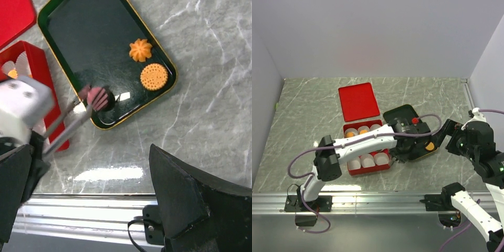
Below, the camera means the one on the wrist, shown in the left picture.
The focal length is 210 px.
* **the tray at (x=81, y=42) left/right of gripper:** left
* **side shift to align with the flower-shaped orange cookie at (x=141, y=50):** right by 0.086 m
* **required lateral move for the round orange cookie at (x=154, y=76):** right
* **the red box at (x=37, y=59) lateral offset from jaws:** left by 0.126 m
